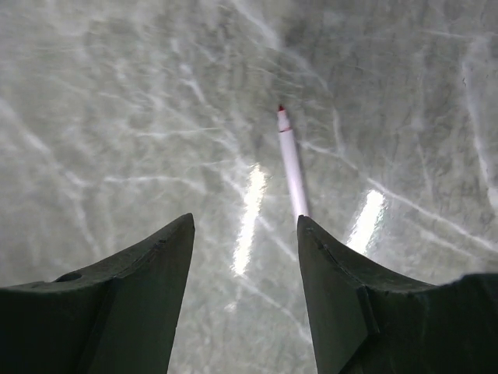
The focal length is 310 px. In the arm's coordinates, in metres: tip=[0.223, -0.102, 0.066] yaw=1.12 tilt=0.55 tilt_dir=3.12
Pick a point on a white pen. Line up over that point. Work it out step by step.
White pen: pixel (288, 143)
Spot straight below the gripper: (270, 179)
Error right in the image ≈ 0.011 m
Error up in the image ≈ 0.025 m
Image right, in the arm's axes = (cos(yaw), sin(yaw)) = (cos(1.12), sin(1.12)) = (0.436, 0.900)
Image up, in the arm's axes = (-sin(yaw), cos(yaw)) = (-0.900, 0.436)
Move = error right · image right + error up · image up = 0.011 · (0.436, 0.900) + 0.025 · (-0.900, 0.436) = (-0.018, 0.021) m
Target = tip + move = (0.223, -0.102) + (-0.018, 0.021) = (0.205, -0.081) m
Length of the move = √((-0.018)² + 0.021²) = 0.028 m
Lined up before the move (within 0.02 m)? 0.028 ≥ 0.02, so no
